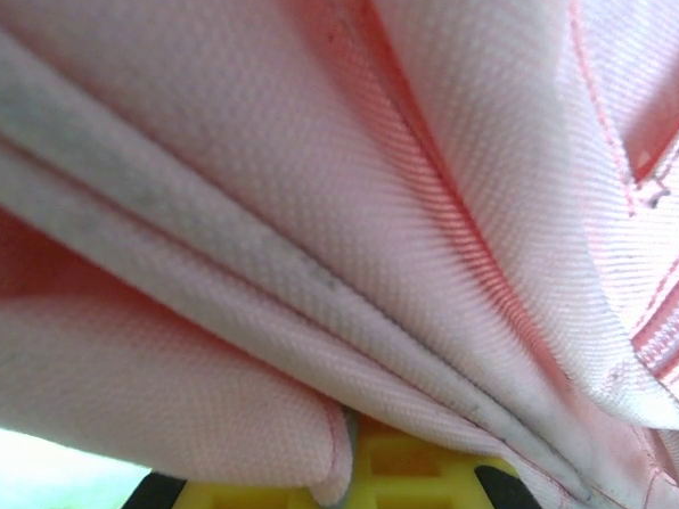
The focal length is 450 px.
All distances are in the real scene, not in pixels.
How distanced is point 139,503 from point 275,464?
1.7cm

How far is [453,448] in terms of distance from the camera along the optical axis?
68 millimetres

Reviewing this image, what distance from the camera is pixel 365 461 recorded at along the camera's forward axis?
0.07 m

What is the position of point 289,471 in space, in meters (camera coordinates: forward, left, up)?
(0.056, 0.006, -0.027)

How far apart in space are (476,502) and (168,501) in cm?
3.8

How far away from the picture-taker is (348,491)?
5.7 centimetres

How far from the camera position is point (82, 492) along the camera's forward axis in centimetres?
11.0

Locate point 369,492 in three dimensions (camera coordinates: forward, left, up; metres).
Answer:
(0.058, -0.004, -0.031)

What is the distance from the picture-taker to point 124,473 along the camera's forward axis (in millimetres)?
115

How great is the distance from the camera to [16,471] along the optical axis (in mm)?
100

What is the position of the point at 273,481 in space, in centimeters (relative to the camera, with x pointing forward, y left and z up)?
(5.6, 0.8, -2.8)

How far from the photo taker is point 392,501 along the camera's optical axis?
0.06 metres

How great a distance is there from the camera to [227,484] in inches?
2.23

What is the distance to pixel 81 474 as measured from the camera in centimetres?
10.9
